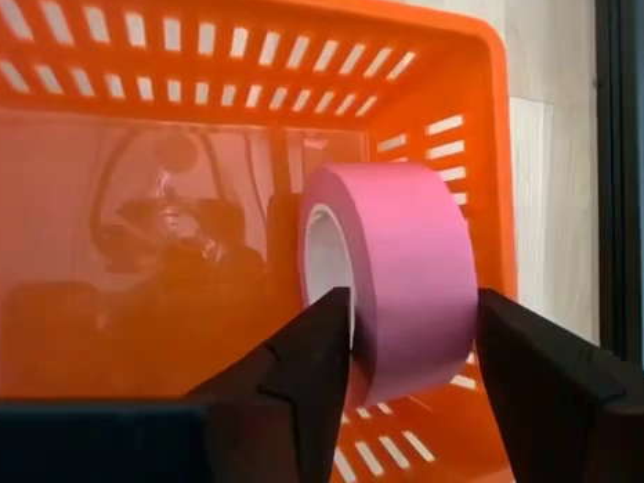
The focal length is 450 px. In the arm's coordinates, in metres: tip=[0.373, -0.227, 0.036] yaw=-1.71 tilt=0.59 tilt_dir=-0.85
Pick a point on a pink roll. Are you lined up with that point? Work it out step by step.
Pink roll: pixel (384, 245)
Going straight down, the gripper lands at: (419, 309)
Offset right in the picture ≈ -0.016 m
Offset up in the picture ≈ 0.015 m
Picture right, in the arm's axes = (cos(yaw), sin(yaw)) = (cos(-1.71), sin(-1.71)) = (-0.139, -0.990)
Picture up, in the arm's axes = (-sin(yaw), cos(yaw)) = (0.990, -0.139)
Move = offset right * picture right + offset up * picture up = -0.016 * (-0.139, -0.990) + 0.015 * (0.990, -0.139) = (0.017, 0.014) m
Goal = tip + move = (0.373, -0.227) + (0.017, 0.014) = (0.390, -0.213) m
Length of the move = sqrt(0.017^2 + 0.014^2) = 0.022 m
Lined up (within 0.02 m)? 0.022 >= 0.02, so no
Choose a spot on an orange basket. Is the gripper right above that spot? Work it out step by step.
Orange basket: pixel (148, 103)
Going straight down, the gripper lands at: (419, 309)
Offset right in the picture ≈ -0.063 m
Offset up in the picture ≈ 0.054 m
Picture right, in the arm's axes = (cos(yaw), sin(yaw)) = (cos(-1.71), sin(-1.71)) = (-0.139, -0.990)
Picture up, in the arm's axes = (-sin(yaw), cos(yaw)) = (0.990, -0.139)
Move = offset right * picture right + offset up * picture up = -0.063 * (-0.139, -0.990) + 0.054 * (0.990, -0.139) = (0.062, 0.055) m
Goal = tip + move = (0.373, -0.227) + (0.062, 0.055) = (0.435, -0.172) m
Length of the move = sqrt(0.062^2 + 0.055^2) = 0.083 m
Lined up (within 0.02 m)? 0.083 >= 0.02, so no
